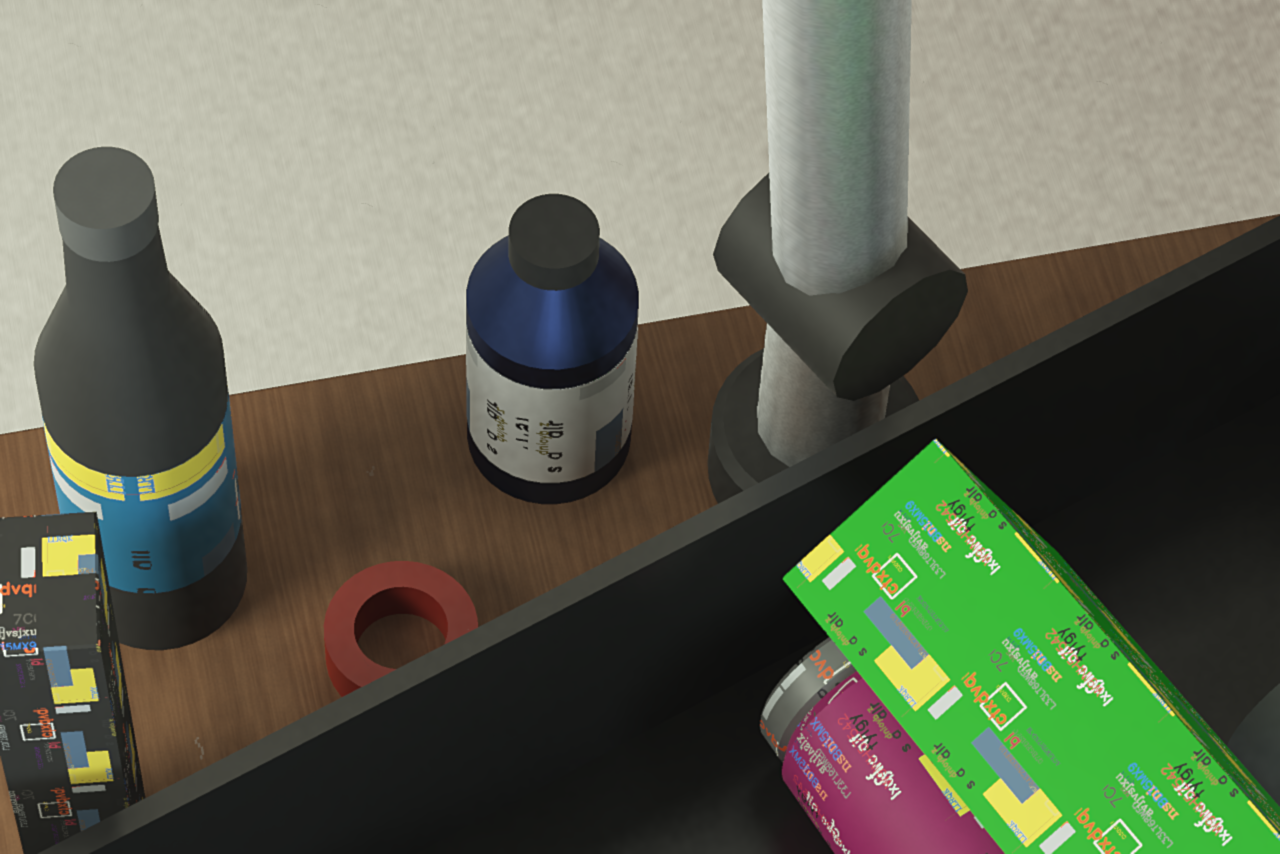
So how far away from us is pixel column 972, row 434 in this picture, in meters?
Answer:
1.3
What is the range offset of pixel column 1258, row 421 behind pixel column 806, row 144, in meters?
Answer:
0.2
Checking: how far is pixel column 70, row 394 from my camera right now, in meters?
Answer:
1.2
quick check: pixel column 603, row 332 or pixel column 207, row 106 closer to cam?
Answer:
pixel column 603, row 332
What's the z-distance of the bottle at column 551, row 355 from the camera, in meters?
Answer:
1.3
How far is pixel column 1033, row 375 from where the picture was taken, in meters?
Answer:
1.3
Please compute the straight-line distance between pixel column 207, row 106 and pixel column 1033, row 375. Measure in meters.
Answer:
1.2
